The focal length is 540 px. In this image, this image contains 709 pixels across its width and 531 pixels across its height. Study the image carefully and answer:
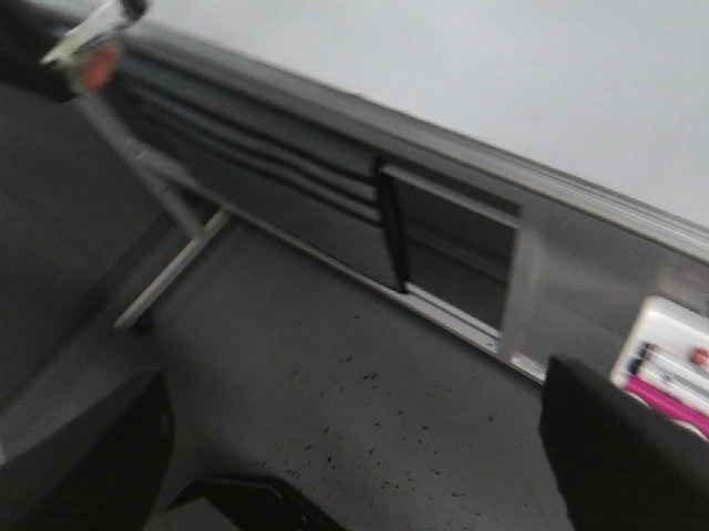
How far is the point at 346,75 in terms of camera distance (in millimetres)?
402

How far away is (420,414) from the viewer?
106.8cm

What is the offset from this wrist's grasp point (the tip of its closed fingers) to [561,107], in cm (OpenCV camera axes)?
(11.9, -11.8, 20.5)

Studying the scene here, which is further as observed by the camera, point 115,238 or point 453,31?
point 115,238

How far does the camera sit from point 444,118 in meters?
0.370

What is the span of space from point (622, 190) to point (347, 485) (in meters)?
0.860

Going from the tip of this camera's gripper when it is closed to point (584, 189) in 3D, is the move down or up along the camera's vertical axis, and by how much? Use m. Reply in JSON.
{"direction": "up", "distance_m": 0.071}

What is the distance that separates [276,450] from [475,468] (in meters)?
0.384

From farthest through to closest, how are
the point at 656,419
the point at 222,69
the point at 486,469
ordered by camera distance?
the point at 486,469, the point at 222,69, the point at 656,419

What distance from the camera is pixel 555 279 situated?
0.490 metres

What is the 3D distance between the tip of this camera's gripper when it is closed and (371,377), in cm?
102.8

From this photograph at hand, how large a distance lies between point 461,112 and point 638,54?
108mm

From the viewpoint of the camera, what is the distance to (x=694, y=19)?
27.0 cm

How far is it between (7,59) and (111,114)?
0.662 meters

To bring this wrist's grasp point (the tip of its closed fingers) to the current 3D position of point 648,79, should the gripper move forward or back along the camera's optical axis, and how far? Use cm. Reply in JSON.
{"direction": "forward", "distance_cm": 17.4}

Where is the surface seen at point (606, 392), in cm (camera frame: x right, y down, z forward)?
(4.3, 2.4, 9.6)

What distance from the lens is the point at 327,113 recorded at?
438 millimetres

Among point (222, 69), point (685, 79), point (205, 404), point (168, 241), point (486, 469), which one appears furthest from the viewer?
point (168, 241)

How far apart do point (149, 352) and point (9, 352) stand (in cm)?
26.8

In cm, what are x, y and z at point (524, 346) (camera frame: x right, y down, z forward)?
(19.7, 11.1, 65.0)

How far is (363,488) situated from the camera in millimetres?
1012

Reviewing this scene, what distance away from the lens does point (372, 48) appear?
0.380 m

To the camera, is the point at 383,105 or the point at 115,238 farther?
the point at 115,238

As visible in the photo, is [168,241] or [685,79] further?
[168,241]

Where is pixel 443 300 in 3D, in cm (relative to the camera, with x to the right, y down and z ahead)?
(11.1, 6.1, 71.0)

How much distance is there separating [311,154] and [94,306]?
897 mm

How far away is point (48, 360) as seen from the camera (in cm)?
121.8
